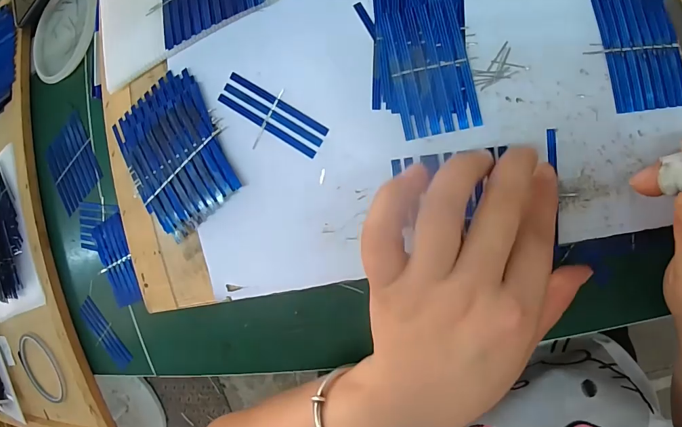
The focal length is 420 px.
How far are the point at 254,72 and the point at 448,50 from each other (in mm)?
106

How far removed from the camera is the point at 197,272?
0.835ft

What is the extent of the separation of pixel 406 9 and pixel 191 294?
213 millimetres

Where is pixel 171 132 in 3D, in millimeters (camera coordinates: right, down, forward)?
(-106, -51, 240)

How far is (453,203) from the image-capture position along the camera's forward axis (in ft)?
0.507

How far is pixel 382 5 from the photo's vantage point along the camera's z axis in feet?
0.654

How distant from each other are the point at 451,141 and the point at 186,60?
0.545 ft

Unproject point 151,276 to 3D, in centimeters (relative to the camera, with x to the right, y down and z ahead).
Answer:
(-13.4, 4.0, 26.9)

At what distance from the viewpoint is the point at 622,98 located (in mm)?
175

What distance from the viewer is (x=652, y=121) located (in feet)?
0.562

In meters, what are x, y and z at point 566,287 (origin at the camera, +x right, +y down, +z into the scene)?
(0.116, 0.037, 0.192)

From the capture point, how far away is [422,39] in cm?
19.6

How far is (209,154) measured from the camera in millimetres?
234

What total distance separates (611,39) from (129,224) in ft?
1.044

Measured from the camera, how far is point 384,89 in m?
0.206

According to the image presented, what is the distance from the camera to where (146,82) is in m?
0.244

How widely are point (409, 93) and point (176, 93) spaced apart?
0.461 feet
